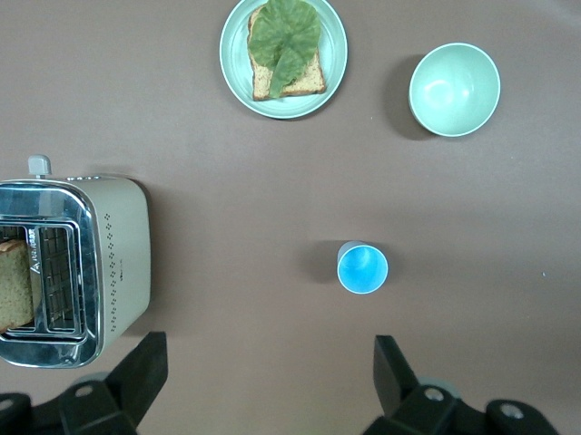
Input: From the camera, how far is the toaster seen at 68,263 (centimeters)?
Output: 46.2 cm or so.
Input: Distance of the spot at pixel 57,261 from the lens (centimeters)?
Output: Somewhere near 46.0 cm.
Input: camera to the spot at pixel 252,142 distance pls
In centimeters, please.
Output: Around 59.0 cm.
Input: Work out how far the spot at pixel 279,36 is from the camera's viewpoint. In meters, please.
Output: It's 0.535 m away.
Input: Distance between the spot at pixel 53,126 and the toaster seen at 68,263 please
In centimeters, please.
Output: The distance is about 27.3 cm.
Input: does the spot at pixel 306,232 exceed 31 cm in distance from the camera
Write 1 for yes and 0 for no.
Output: 1
